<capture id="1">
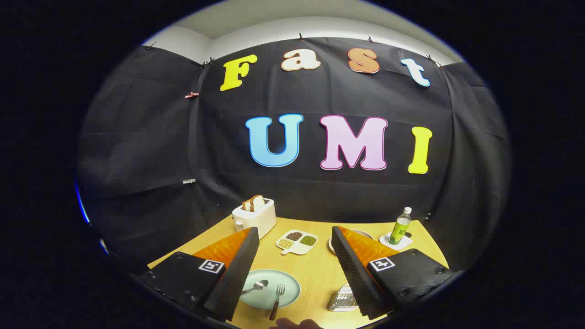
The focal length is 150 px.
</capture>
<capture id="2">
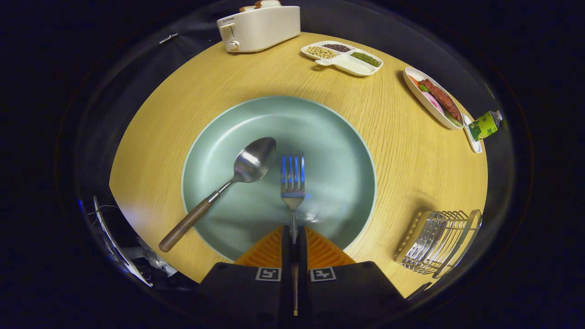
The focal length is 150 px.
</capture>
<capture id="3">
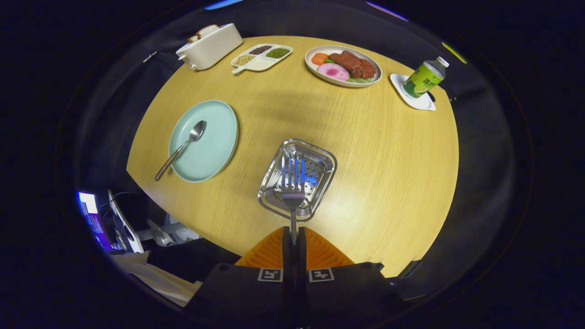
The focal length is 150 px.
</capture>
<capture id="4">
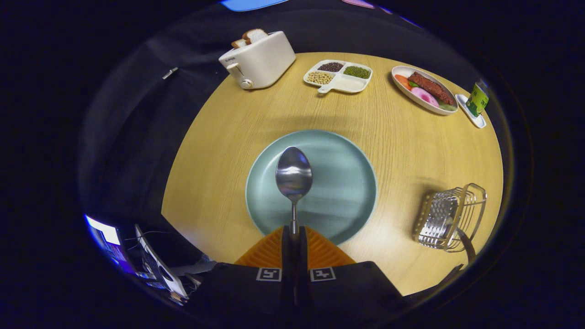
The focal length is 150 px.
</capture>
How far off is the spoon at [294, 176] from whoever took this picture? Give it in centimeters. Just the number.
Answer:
15.5
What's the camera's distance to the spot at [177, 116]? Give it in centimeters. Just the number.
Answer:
59.8
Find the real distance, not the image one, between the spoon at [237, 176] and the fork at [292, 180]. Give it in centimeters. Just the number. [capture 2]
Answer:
5.9
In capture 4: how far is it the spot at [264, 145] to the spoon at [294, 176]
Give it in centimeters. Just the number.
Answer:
15.5
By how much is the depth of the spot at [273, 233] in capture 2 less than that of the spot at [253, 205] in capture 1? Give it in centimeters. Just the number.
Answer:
51.7
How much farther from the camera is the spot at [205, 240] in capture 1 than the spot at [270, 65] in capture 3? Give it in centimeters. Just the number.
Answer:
25.7
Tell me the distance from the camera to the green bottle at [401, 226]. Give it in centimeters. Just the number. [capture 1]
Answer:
44.2
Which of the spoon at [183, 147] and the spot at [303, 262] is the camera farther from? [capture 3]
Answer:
spoon at [183, 147]
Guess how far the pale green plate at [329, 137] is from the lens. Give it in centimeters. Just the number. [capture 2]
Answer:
16.2
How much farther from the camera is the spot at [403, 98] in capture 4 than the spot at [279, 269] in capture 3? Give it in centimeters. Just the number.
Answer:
16.8
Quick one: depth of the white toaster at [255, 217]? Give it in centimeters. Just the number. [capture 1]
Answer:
57.9
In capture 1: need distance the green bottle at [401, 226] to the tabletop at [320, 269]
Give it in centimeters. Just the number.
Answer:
36.1
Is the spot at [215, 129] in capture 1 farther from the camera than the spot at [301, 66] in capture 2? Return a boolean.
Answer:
True
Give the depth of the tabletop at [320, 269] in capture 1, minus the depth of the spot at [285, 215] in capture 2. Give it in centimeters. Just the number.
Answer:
26.5
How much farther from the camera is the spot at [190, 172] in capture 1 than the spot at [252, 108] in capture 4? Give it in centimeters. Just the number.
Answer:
57.4
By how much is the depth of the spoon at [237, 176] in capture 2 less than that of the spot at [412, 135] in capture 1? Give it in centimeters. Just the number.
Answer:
49.0
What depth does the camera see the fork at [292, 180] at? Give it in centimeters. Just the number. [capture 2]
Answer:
15.3
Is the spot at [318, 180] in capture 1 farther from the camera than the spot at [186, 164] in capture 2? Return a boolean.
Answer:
True
